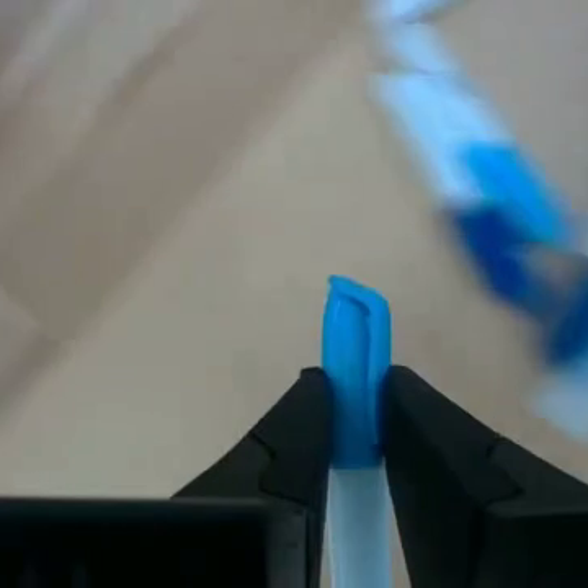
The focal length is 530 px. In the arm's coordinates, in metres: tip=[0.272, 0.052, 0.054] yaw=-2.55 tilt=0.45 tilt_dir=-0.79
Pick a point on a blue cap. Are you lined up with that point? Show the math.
Blue cap: pixel (356, 407)
Going straight down, the gripper lands at: (338, 376)
Error right in the picture ≈ 0.004 m
Error up in the picture ≈ -0.001 m
Picture right, in the arm's axes = (cos(yaw), sin(yaw)) = (cos(-2.55), sin(-2.55)) = (-0.830, -0.558)
Picture up, in the arm's axes = (-sin(yaw), cos(yaw)) = (0.558, -0.830)
Move = error right · picture right + error up · picture up = 0.004 · (-0.830, -0.558) + (-0.001) · (0.558, -0.830) = (-0.004, -0.001) m
Target = tip + move = (0.272, 0.052) + (-0.004, -0.001) = (0.268, 0.051) m
Distance to move = √((-0.004)² + (-0.001)²) = 0.004 m
Lined up (within 0.02 m)? 0.004 < 0.02, so yes
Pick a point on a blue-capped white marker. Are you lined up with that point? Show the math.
Blue-capped white marker: pixel (356, 327)
Going straight down, the gripper lands at: (338, 376)
Error right in the picture ≈ 0.004 m
Error up in the picture ≈ 0.013 m
Picture right, in the arm's axes = (cos(yaw), sin(yaw)) = (cos(-2.55), sin(-2.55)) = (-0.830, -0.558)
Picture up, in the arm's axes = (-sin(yaw), cos(yaw)) = (0.558, -0.830)
Move = error right · picture right + error up · picture up = 0.004 · (-0.830, -0.558) + 0.013 · (0.558, -0.830) = (0.004, -0.013) m
Target = tip + move = (0.272, 0.052) + (0.004, -0.013) = (0.276, 0.039) m
Distance to move = √(0.004² + (-0.013)²) = 0.014 m
Lined up (within 0.02 m)? 0.014 < 0.02, so yes
